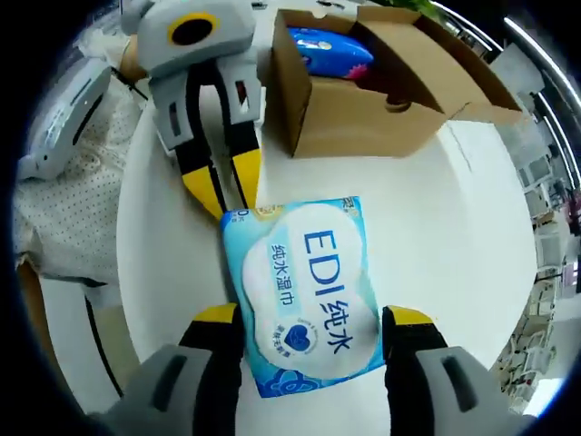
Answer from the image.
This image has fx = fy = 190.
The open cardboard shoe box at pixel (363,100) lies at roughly 12 centimetres from the camera.
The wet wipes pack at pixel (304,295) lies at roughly 10 centimetres from the camera.
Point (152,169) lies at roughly 16 centimetres from the camera.
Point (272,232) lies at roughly 11 centimetres from the camera.
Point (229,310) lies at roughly 9 centimetres from the camera.
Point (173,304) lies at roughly 13 centimetres from the camera.
